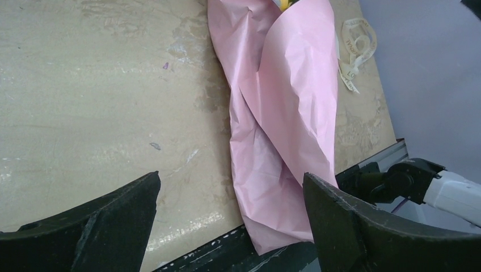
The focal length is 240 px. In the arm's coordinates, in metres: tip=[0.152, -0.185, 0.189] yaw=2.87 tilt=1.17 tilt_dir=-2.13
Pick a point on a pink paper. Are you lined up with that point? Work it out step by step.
Pink paper: at (274, 46)
Spot straight below the gripper: (152, 186)
Offset right in the image ~ 0.105 m
Offset up in the image ~ 0.172 m
Image right, in the arm's axes = (cos(yaw), sin(yaw)) = (cos(2.87), sin(2.87)) = (-0.963, 0.268)
Image up, in the arm's axes = (-sin(yaw), cos(yaw)) = (-0.268, -0.963)
Move = offset right * image right + offset up * image up = 0.105 * (-0.963, 0.268) + 0.172 * (-0.268, -0.963) = (-0.147, -0.137) m
Goal = tip + move = (0.152, -0.185) + (-0.147, -0.137) = (0.005, -0.322) m
Distance to move = sqrt((-0.147)**2 + (-0.137)**2) = 0.201 m
Lined up (within 0.02 m)? 0.201 >= 0.02, so no
